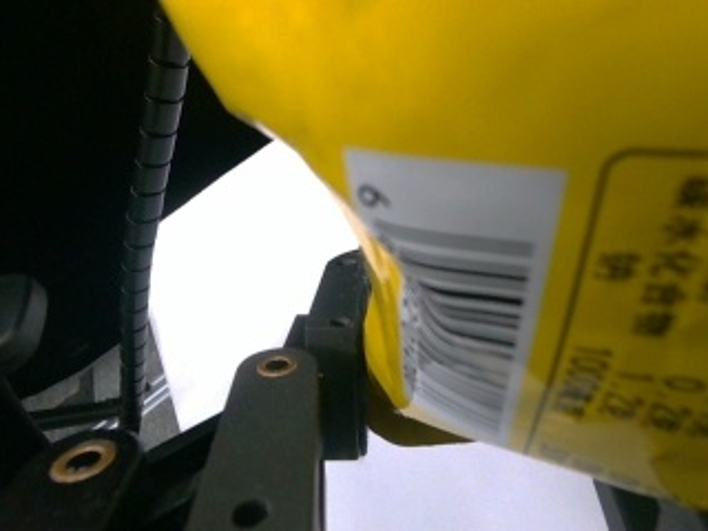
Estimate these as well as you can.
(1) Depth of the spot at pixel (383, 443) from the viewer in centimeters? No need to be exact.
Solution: 22
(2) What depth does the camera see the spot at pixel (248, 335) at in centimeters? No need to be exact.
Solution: 30
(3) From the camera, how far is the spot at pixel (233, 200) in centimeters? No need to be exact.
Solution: 41
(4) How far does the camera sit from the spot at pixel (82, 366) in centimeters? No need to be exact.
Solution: 134
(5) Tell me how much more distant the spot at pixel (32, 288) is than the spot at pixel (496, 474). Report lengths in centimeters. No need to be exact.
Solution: 10
